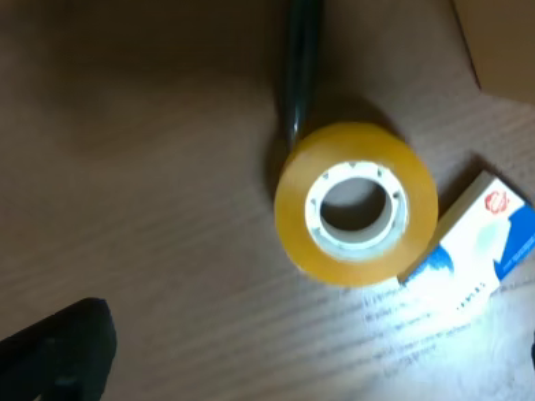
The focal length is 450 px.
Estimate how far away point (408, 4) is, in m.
0.152
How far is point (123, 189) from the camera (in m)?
0.160
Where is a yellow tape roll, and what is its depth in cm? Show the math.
Location: (349, 257)
Endpoints: (275, 204), (437, 204)
Size in pixels = 437 - 275 = 162 px
Actual size ≈ 5.4 cm
Distance = focal length * actual size / size in pixels = 450 * 5.4 / 162 = 15.0 cm
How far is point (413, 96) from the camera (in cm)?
15.9
